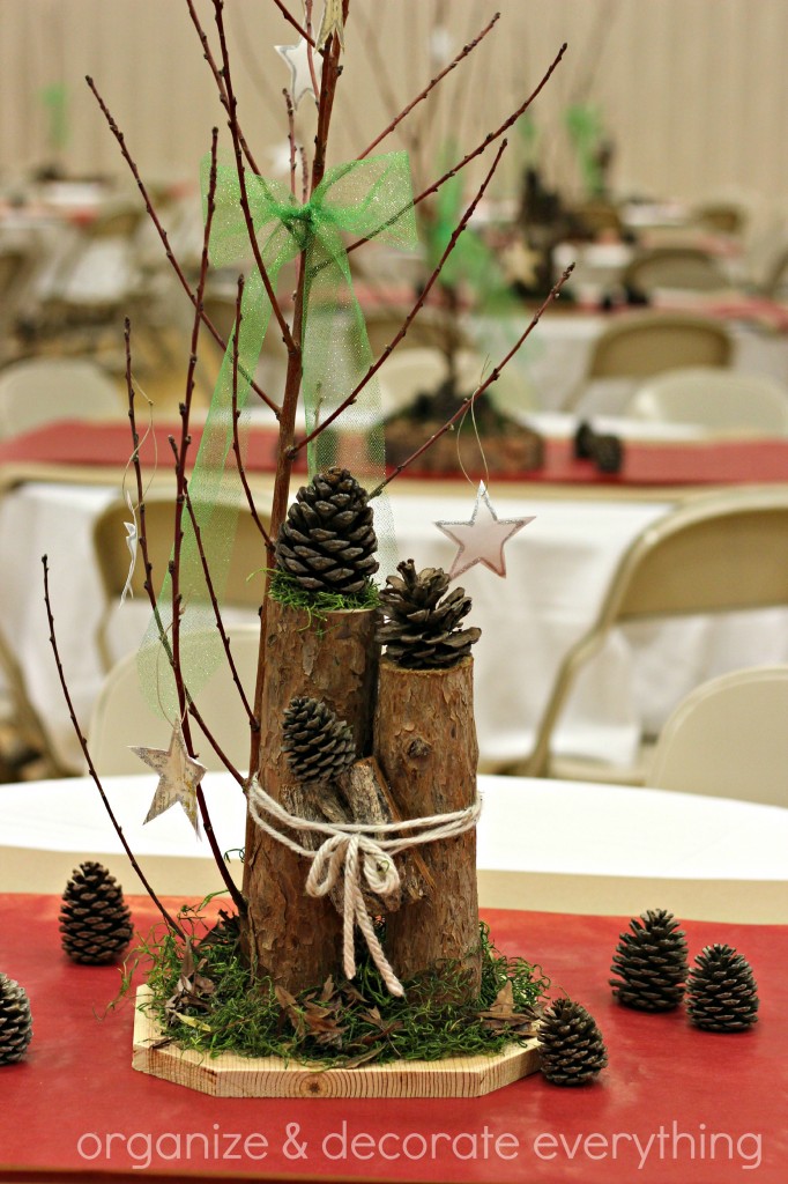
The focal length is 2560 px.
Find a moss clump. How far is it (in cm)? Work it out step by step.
Pixel: (335, 1005)
Endpoints: (154, 998), (530, 1016)
Apparent size = √((530 − 154)² + (1016 − 998)²) = 376 px
Real size ≈ 24.7 cm
Depth = focal length × real size ÷ apparent size = 2560 × 24.7 ÷ 376 = 168.2 cm
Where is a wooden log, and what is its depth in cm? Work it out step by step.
Pixel: (268, 864)
Endpoints: (280, 981), (329, 614)
Apparent size = √((329 − 280)² + (981 − 614)²) = 370 px
Real size ≈ 24.2 cm
Depth = focal length × real size ÷ apparent size = 2560 × 24.2 ÷ 370 = 167.4 cm
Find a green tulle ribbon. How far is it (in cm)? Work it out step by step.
Pixel: (325, 375)
Endpoints: (173, 710), (352, 161)
Apparent size = √((352 − 173)² + (710 − 161)²) = 577 px
Real size ≈ 39.3 cm
Depth = focal length × real size ÷ apparent size = 2560 × 39.3 ÷ 577 = 174.4 cm
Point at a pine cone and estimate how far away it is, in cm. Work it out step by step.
Pixel: (329, 535)
Endpoints: (327, 591), (332, 470)
Apparent size = √((332 − 327)² + (591 − 470)²) = 121 px
Real size ≈ 7.9 cm
Depth = focal length × real size ÷ apparent size = 2560 × 7.9 ÷ 121 = 167.1 cm
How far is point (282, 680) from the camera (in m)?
1.664
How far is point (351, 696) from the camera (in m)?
1.674
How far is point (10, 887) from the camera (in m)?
2.063
